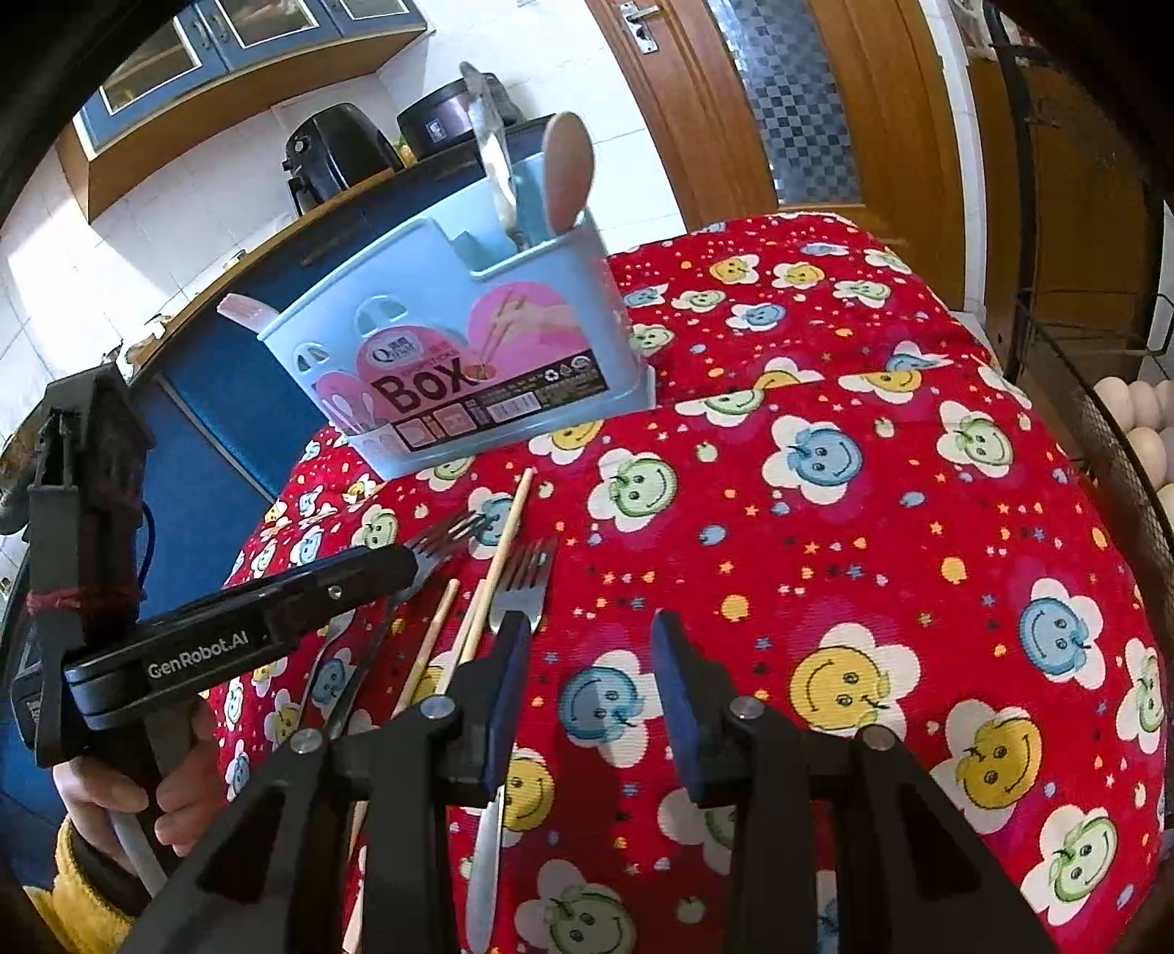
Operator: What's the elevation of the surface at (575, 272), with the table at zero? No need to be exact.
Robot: ~77 millimetres.
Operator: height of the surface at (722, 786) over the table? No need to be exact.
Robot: ~48 millimetres.
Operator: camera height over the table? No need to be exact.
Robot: ~130 millimetres.
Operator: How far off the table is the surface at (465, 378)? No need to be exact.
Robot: ~53 millimetres.
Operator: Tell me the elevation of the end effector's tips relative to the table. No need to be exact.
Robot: ~20 millimetres.
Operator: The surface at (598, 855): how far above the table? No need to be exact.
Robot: ~0 millimetres.
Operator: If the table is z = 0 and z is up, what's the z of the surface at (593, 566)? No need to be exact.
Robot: ~0 millimetres.
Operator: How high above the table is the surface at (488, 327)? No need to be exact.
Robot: ~72 millimetres.
